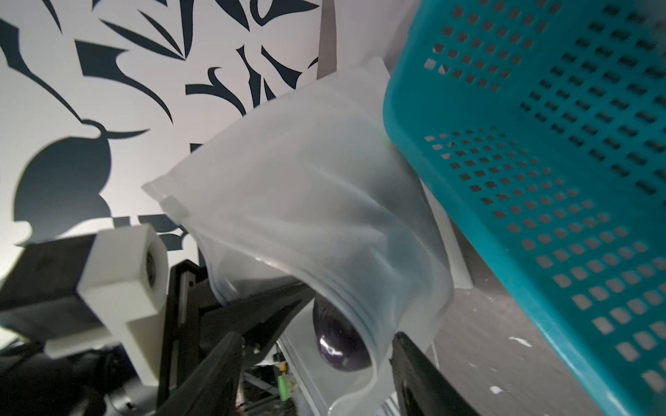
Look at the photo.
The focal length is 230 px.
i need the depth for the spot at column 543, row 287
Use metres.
0.116 m
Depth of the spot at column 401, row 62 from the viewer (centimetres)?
18.3 cm
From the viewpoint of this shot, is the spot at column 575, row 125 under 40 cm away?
yes
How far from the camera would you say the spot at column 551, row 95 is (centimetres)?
18.1 cm
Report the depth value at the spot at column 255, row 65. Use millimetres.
554 mm
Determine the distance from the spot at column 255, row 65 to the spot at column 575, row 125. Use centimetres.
57.8 cm
